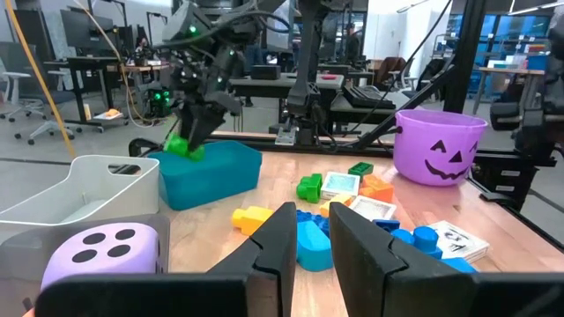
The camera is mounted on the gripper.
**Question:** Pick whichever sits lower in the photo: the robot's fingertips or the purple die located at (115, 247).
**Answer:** the purple die located at (115, 247)

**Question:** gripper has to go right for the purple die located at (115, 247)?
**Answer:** no

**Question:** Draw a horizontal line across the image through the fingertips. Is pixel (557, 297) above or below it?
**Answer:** below

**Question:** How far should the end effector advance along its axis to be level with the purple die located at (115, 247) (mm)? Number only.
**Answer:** 107

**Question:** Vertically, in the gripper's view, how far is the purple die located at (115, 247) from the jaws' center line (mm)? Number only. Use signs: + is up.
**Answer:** -98

